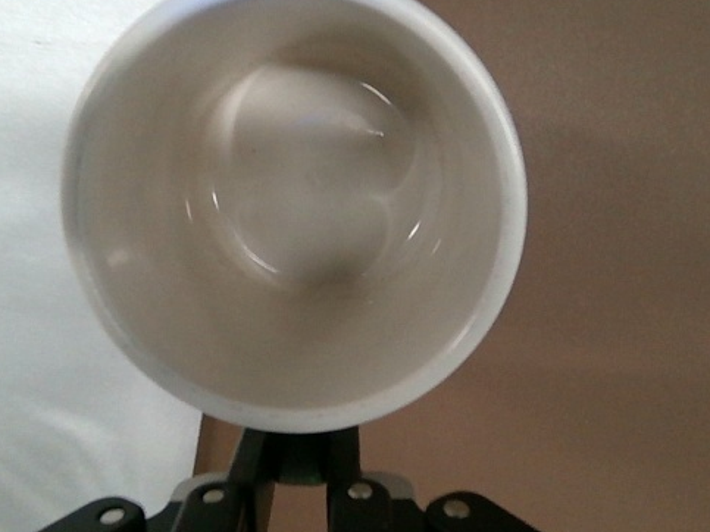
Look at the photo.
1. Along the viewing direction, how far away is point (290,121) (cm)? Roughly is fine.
18 cm
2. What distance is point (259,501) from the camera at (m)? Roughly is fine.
0.13 m
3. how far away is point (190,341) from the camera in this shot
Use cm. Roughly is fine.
14 cm
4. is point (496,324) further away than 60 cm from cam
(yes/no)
no
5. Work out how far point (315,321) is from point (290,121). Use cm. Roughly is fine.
7 cm
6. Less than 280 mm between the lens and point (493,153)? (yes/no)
yes
